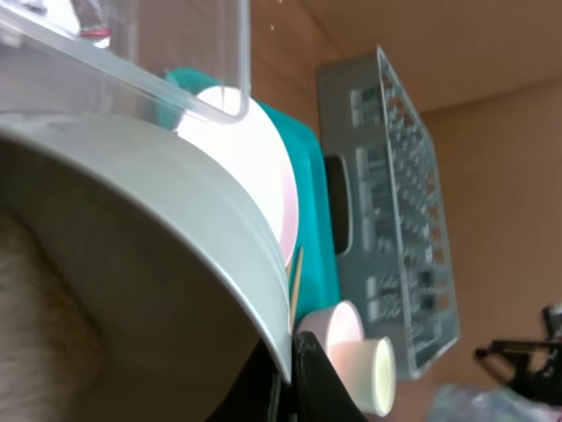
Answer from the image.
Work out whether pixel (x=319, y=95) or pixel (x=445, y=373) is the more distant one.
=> pixel (x=445, y=373)
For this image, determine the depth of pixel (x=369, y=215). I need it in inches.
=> 21.3
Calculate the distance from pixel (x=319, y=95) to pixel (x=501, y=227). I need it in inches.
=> 26.7
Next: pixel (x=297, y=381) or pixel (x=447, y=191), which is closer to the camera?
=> pixel (x=297, y=381)
